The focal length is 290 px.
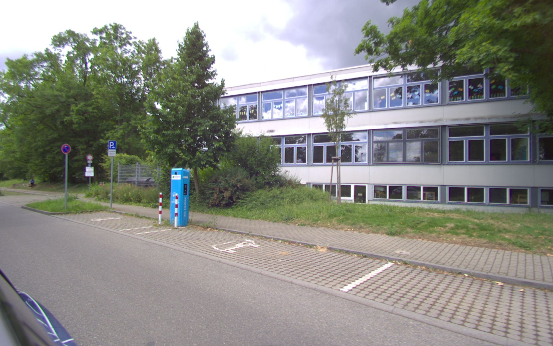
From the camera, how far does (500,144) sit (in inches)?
928

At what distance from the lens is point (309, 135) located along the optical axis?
2314 centimetres

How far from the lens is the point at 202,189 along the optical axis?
12.5 metres

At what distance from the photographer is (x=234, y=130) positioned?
12.7 m

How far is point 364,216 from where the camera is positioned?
9.20 meters

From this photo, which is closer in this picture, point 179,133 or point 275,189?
point 179,133

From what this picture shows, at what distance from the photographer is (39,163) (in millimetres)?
35911

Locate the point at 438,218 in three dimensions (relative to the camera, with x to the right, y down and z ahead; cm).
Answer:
(478, 130, 827)

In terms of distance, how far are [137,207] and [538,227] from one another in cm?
1560

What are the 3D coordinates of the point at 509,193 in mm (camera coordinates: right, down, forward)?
(16820, 1513, 20372)

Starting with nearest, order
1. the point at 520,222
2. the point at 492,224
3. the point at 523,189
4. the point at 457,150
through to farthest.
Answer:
the point at 492,224 < the point at 520,222 < the point at 523,189 < the point at 457,150

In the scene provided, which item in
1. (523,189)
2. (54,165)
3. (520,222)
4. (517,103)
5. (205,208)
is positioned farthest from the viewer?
(54,165)

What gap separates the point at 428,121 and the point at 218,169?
14.8 m

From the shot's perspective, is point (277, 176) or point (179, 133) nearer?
point (179, 133)

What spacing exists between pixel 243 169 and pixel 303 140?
46.9 feet

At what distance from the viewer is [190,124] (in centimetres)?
1204

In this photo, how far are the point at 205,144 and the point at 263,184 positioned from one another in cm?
330

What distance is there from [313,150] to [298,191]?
33.4 ft

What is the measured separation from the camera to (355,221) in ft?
27.6

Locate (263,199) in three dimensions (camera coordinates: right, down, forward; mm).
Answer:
(-382, 1128, 12265)

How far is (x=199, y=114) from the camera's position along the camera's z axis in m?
13.3

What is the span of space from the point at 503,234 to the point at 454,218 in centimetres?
198

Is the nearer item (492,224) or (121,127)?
(492,224)
